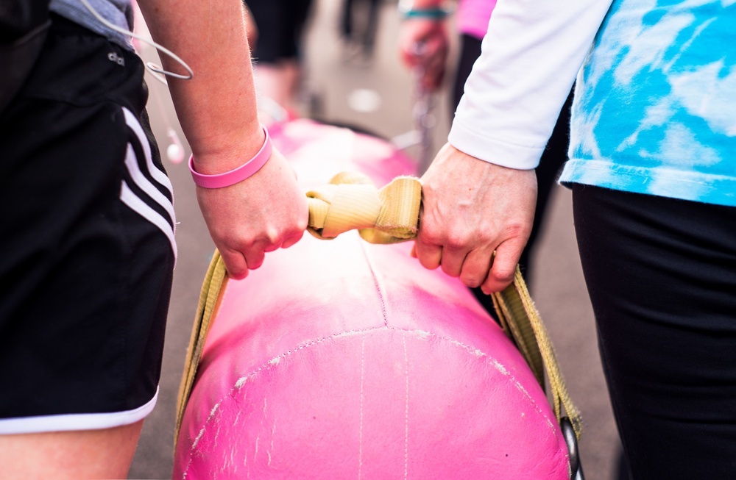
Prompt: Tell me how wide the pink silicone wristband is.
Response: approx. 1.1cm

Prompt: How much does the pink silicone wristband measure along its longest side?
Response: approx. 6.2cm

